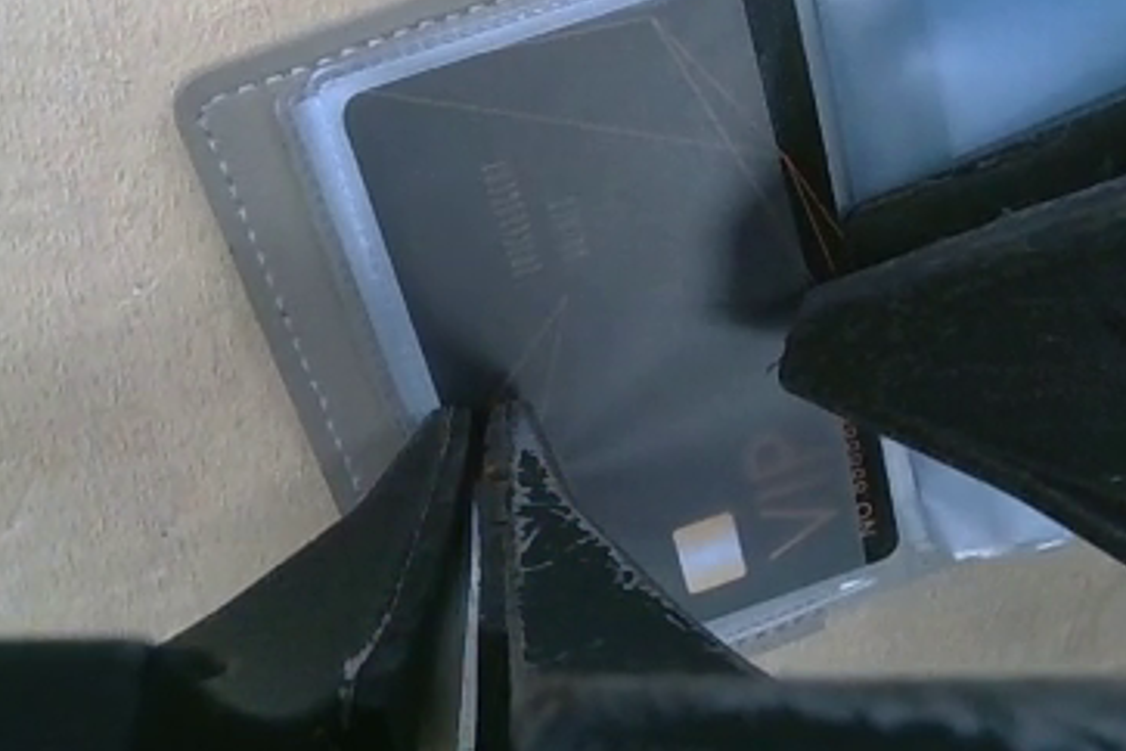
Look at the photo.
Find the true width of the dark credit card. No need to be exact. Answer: 5 cm.
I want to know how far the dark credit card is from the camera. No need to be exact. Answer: 15 cm.
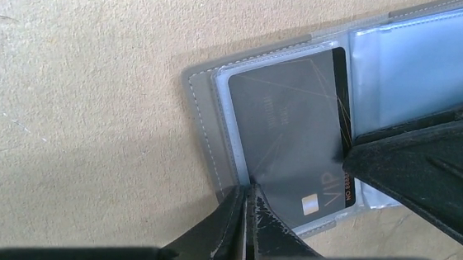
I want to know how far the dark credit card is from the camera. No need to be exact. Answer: 15 cm.
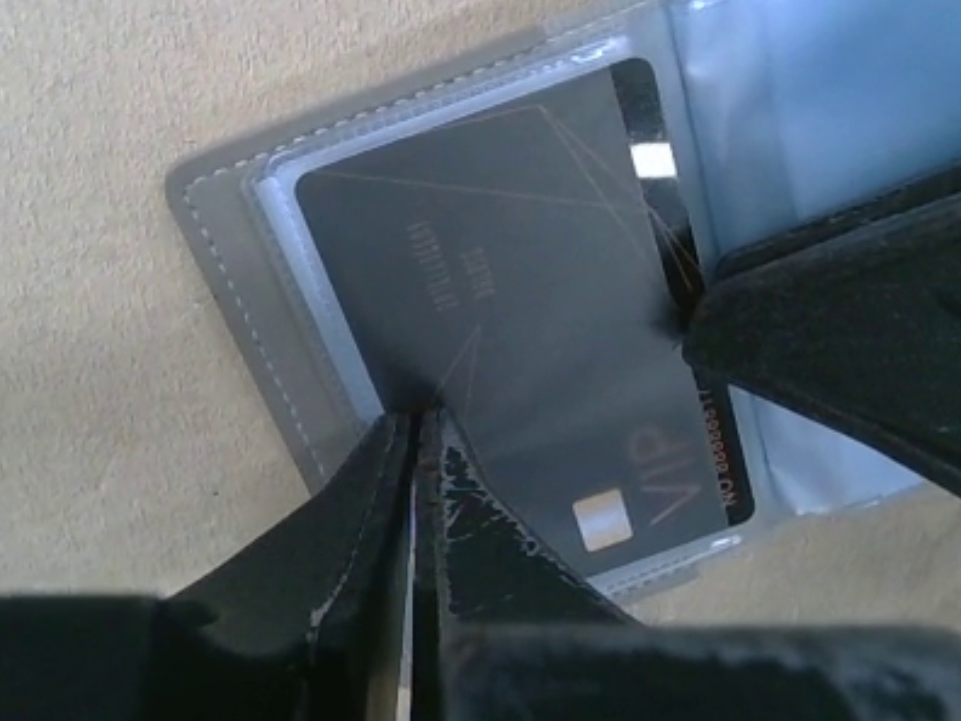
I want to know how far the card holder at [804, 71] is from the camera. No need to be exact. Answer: 15 cm.
